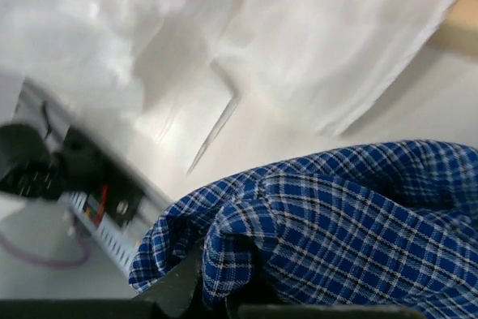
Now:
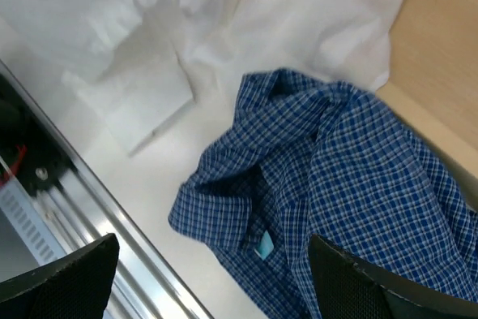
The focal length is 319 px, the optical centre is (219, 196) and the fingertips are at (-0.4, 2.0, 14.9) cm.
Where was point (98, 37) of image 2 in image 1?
[117, 73]
